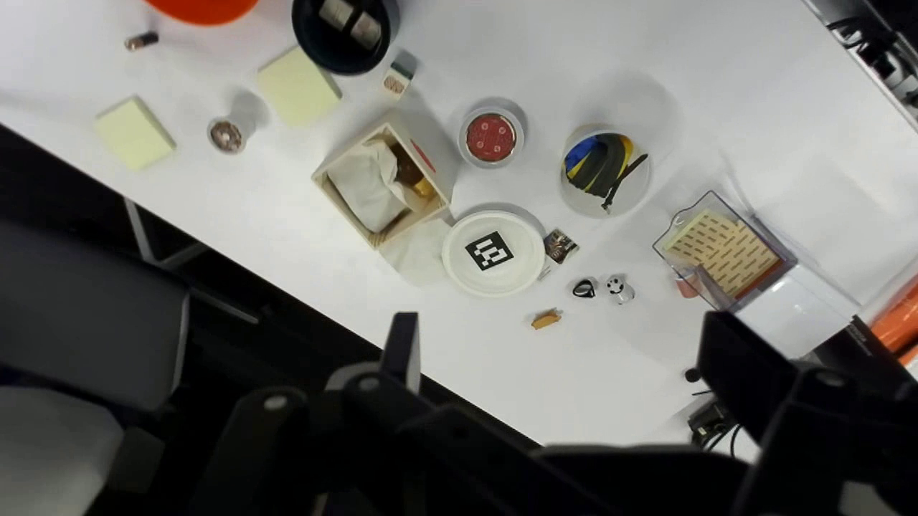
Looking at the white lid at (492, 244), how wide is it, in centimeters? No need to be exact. The white lid at (492, 244) measures 15 centimeters across.
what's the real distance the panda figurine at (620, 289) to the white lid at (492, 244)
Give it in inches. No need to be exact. Between the panda figurine at (620, 289) and the white lid at (492, 244), the distance is 8 inches.
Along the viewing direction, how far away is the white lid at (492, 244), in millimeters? Relative to the camera, the white lid at (492, 244) sits at a depth of 788 millimeters.
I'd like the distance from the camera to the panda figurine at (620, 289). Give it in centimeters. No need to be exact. The distance from the camera to the panda figurine at (620, 289) is 81 centimeters.
